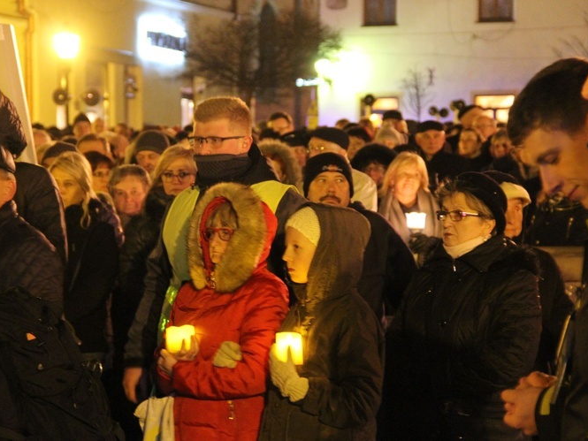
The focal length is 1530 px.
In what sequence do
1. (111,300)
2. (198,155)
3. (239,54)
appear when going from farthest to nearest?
(239,54) > (111,300) > (198,155)

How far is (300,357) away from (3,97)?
273 cm

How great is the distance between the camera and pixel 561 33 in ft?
183

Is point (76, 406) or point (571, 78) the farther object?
point (76, 406)

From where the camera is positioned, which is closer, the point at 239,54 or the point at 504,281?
the point at 504,281

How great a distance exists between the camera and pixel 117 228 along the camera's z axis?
10807 millimetres

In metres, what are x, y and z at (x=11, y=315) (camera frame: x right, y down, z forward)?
(-1.22, 0.41, 6.61)

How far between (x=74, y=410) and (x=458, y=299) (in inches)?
82.0

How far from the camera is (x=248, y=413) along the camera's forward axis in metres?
7.00

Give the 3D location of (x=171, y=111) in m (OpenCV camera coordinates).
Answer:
(-3.99, -3.55, 49.90)

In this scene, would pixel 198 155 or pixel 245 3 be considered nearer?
pixel 198 155

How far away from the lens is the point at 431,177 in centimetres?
1681

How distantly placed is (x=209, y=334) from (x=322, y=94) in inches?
2168

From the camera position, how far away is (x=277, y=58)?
5043 cm

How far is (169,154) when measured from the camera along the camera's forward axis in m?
11.1

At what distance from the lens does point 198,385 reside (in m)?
6.79

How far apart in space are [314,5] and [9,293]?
5376 cm

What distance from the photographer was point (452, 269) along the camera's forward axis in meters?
7.91

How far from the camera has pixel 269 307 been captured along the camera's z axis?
7.06m

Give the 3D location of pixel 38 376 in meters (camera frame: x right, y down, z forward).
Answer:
(-1.11, 0.68, 6.64)

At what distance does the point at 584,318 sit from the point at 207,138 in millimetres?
4128

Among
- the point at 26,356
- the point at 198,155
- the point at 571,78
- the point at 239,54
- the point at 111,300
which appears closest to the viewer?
the point at 571,78

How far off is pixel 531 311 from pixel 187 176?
13.3 ft
